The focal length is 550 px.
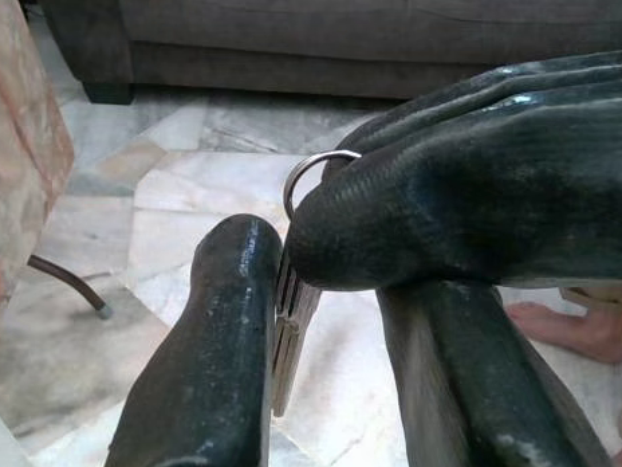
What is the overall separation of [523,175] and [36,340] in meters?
1.044

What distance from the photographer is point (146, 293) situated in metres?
1.043

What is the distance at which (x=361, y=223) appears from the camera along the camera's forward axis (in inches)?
2.88

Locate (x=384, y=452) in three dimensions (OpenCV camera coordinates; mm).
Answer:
(114, 344, 853)

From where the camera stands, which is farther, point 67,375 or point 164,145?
point 164,145

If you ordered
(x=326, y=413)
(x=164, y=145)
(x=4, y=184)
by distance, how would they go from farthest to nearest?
(x=164, y=145)
(x=326, y=413)
(x=4, y=184)

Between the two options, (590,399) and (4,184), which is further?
(590,399)

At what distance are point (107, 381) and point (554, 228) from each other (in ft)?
3.126

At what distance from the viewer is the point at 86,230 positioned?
3.763 ft

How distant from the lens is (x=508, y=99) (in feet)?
0.240

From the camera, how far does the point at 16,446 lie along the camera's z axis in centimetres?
81.9

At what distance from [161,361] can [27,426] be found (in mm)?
938

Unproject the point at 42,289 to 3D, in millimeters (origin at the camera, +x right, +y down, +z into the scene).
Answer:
(-523, 108, 1029)

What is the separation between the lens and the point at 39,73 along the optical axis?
85.9 cm

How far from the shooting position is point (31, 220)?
32.38 inches

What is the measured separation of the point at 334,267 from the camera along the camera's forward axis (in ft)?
0.250

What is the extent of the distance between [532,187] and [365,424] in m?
0.879

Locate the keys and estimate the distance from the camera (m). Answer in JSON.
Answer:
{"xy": [291, 314], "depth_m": 0.102}
